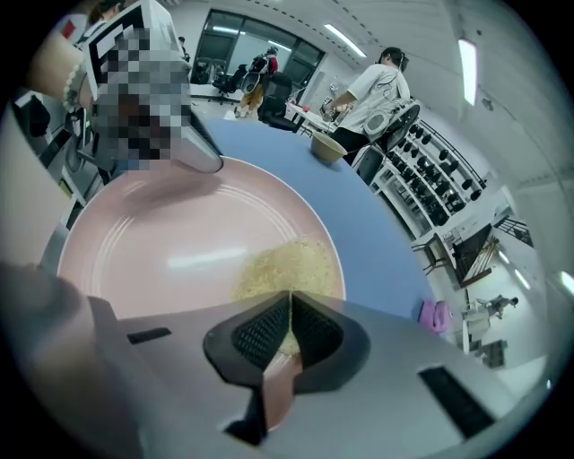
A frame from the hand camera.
Q: Roughly how much farther back than the spot at pixel column 170, row 192 is the spot at pixel column 274, row 111?
1. 3.097 metres
2. 1.478 metres
A: 2. 1.478 metres
Q: At what distance from the camera does the spot at pixel column 400, row 204 appear?
1. 2.563 metres
2. 1.591 metres
A: 1. 2.563 metres
Q: distance camera the spot at pixel column 180, row 213
1. 0.050 metres
2. 0.181 metres
3. 0.118 metres
4. 0.077 metres
A: 3. 0.118 metres
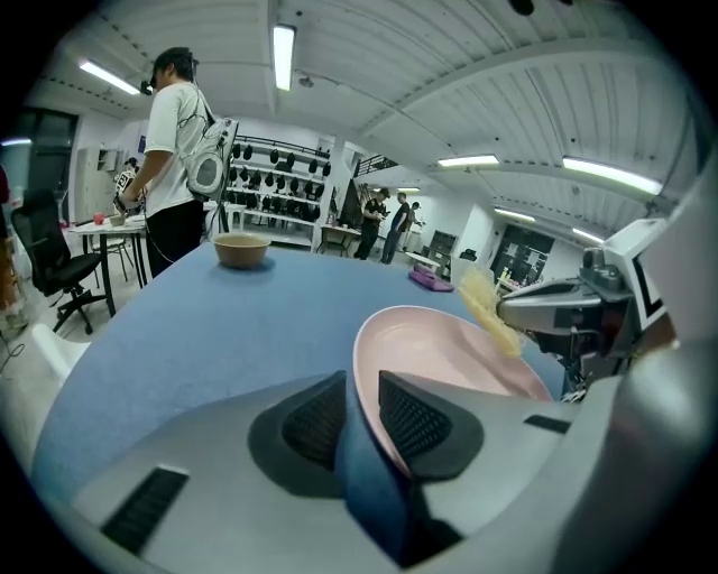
Q: Roughly how much farther back than the spot at pixel column 232, row 331 is the spot at pixel column 454, row 320?
1. 0.082 metres
2. 0.053 metres
3. 0.126 metres
A: 1. 0.082 metres
Q: At what distance from the camera does the spot at pixel column 509, row 224 appear?
1. 5.460 metres
2. 3.882 metres
A: 2. 3.882 metres
Q: distance camera the spot at pixel column 313, row 225
1. 1.558 metres
2. 3.137 metres
A: 2. 3.137 metres
